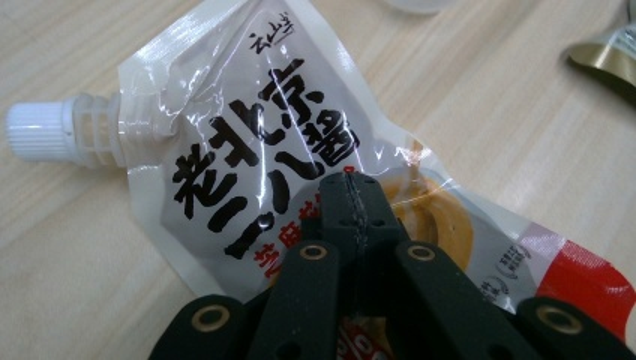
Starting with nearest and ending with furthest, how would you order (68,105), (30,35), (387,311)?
1. (387,311)
2. (68,105)
3. (30,35)

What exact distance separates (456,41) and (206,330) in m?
0.14

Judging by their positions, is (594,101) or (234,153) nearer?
(234,153)

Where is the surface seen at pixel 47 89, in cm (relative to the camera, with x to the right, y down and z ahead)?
(-9.8, -3.3, 11.7)

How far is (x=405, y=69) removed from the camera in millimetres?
132

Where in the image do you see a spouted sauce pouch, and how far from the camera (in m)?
(300,150), 0.096 m

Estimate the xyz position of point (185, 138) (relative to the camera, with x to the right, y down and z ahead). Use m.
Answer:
(-0.037, -0.012, 0.090)

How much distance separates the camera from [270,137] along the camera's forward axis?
0.09 meters

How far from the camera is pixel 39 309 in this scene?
9.9 centimetres

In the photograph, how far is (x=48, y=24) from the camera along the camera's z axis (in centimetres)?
12.4

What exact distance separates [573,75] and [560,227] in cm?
6.8

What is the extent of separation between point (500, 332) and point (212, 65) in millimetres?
94

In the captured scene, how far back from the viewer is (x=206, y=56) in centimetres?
9.8

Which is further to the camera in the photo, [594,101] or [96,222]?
[594,101]

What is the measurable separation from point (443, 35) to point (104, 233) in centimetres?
15.0

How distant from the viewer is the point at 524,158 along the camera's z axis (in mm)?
126

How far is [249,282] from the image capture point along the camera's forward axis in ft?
0.28

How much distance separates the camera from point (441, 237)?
0.09 meters
